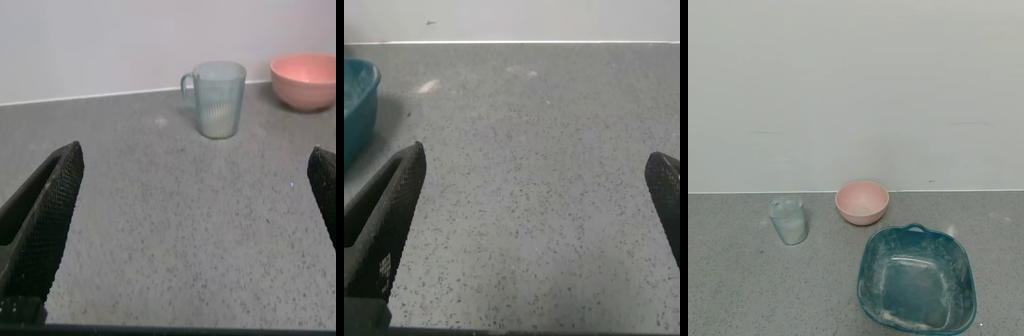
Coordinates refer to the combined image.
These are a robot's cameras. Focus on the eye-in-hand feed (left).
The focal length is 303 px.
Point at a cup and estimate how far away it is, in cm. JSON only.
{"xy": [215, 99], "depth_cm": 46.8}
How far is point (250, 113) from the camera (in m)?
0.577
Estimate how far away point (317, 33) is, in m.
0.621
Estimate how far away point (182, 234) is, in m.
0.366
